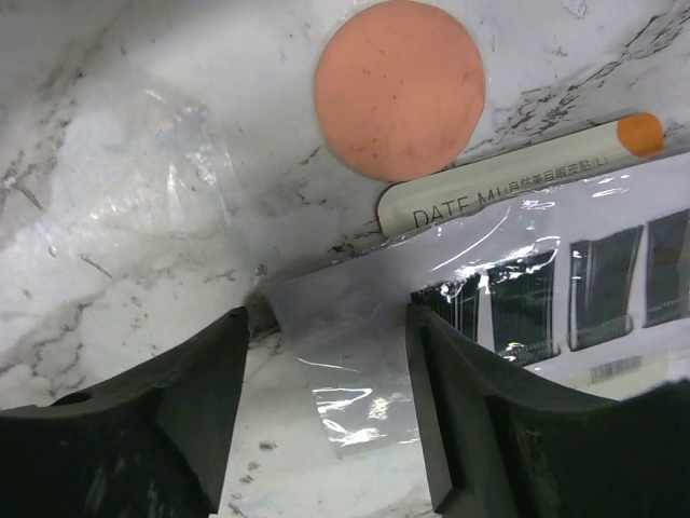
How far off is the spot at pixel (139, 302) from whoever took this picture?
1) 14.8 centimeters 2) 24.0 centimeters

1

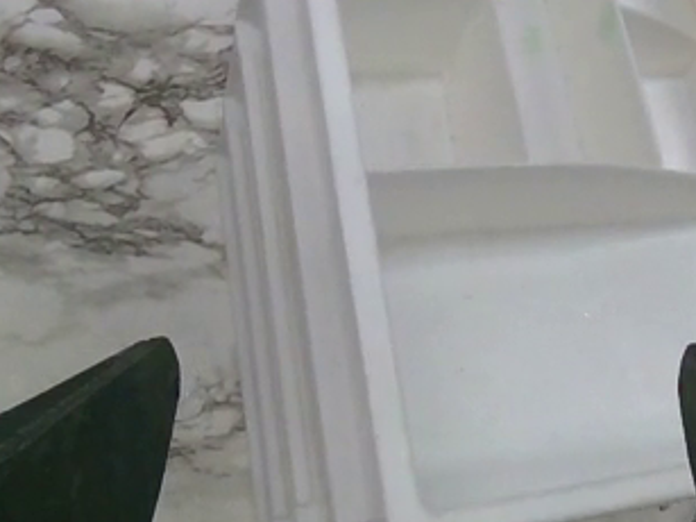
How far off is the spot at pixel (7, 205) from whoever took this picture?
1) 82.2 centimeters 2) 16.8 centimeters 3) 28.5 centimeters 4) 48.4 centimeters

4

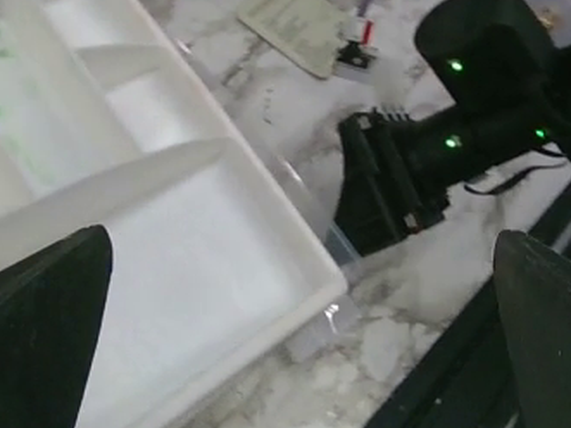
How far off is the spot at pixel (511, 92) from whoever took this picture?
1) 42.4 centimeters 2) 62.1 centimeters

1

